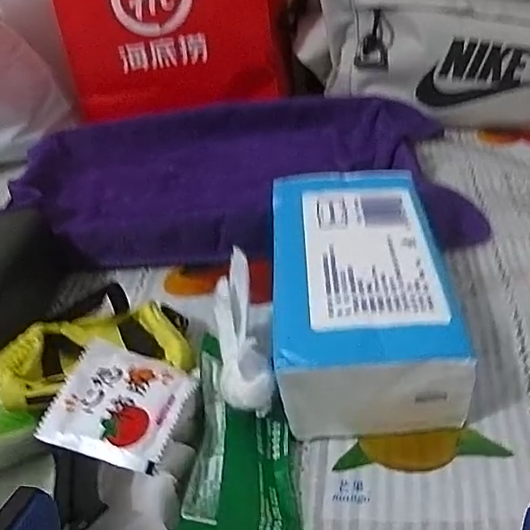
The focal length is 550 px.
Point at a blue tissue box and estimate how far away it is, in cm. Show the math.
Position in the image: (370, 335)
Opposite edges: (273, 309), (455, 296)
Size in pixels = sqrt((455 - 273)^2 + (309 - 296)^2) = 182 px
Physical size ≈ 8.6 cm
Depth = focal length * physical size / size in pixels = 550 * 8.6 / 182 = 26.0 cm
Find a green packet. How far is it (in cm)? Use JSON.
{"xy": [241, 496], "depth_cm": 22.8}
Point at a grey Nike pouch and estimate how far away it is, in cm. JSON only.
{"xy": [480, 45], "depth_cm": 44.8}
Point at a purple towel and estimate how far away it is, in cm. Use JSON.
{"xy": [177, 186], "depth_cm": 45.7}
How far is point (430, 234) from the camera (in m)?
0.289
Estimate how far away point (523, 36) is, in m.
0.441
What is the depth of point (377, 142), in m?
0.432
